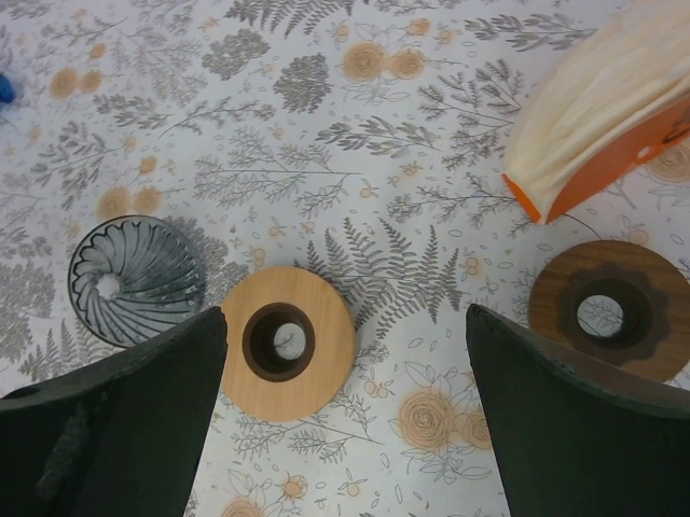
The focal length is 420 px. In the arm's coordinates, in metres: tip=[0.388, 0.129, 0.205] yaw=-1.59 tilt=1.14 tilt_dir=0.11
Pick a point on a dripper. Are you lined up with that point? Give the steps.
Dripper: pixel (137, 279)
Going straight down, the gripper lands at: (412, 348)
Gap right in the image ≈ -0.260 m
Gap up in the image ≈ 0.069 m
Image right, in the arm's axes = (cos(yaw), sin(yaw)) = (cos(-1.59), sin(-1.59)) = (-0.019, -1.000)
Image up, in the arm's axes = (-sin(yaw), cos(yaw)) = (1.000, -0.019)
Move = gap right * image right + gap up * image up = -0.260 * (-0.019, -1.000) + 0.069 * (1.000, -0.019) = (0.074, 0.259) m
Goal = tip + move = (0.388, 0.129) + (0.074, 0.259) = (0.462, 0.388) m
Distance to move = sqrt(0.074^2 + 0.259^2) = 0.269 m
Lined up (within 0.02 m)? 0.269 >= 0.02, so no
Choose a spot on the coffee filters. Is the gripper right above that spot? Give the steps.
Coffee filters: pixel (598, 103)
Going straight down, the gripper lands at: (412, 348)
Gap right in the image ≈ 0.127 m
Gap up in the image ≈ 0.134 m
Image right, in the arm's axes = (cos(yaw), sin(yaw)) = (cos(-1.59), sin(-1.59)) = (-0.019, -1.000)
Image up, in the arm's axes = (-sin(yaw), cos(yaw)) = (1.000, -0.019)
Move = gap right * image right + gap up * image up = 0.127 * (-0.019, -1.000) + 0.134 * (1.000, -0.019) = (0.132, -0.130) m
Goal = tip + move = (0.388, 0.129) + (0.132, -0.130) = (0.520, -0.001) m
Distance to move = sqrt(0.132^2 + (-0.130)^2) = 0.185 m
Lined up (within 0.02 m)? 0.185 >= 0.02, so no
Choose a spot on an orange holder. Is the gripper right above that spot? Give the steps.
Orange holder: pixel (620, 162)
Going straight down, the gripper lands at: (412, 348)
Gap right in the image ≈ 0.151 m
Gap up in the image ≈ 0.119 m
Image right, in the arm's axes = (cos(yaw), sin(yaw)) = (cos(-1.59), sin(-1.59)) = (-0.019, -1.000)
Image up, in the arm's axes = (-sin(yaw), cos(yaw)) = (1.000, -0.019)
Move = gap right * image right + gap up * image up = 0.151 * (-0.019, -1.000) + 0.119 * (1.000, -0.019) = (0.116, -0.153) m
Goal = tip + move = (0.388, 0.129) + (0.116, -0.153) = (0.504, -0.024) m
Distance to move = sqrt(0.116^2 + (-0.153)^2) = 0.192 m
Lined up (within 0.02 m)? 0.192 >= 0.02, so no
